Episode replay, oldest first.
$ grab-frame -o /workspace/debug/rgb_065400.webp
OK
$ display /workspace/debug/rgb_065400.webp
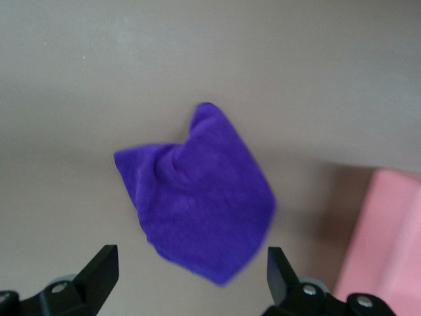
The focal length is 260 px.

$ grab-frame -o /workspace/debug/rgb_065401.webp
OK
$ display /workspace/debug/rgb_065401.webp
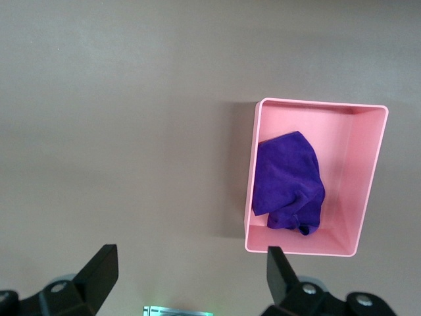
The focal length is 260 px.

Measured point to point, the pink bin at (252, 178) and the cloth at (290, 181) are 11.9 cm apart.
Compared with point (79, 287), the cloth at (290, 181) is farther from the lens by 47.2 cm.
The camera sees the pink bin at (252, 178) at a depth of 51.9 cm.
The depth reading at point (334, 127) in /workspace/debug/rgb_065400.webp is 34.6 cm.
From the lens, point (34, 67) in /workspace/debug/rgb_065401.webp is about 54.5 cm away.
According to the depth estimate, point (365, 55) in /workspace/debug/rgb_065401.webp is 53.7 cm from the camera.
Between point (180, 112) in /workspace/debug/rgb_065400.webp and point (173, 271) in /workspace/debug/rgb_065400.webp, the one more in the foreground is point (180, 112) in /workspace/debug/rgb_065400.webp.
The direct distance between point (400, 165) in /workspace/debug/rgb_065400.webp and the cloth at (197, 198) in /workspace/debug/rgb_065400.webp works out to 29.0 cm.
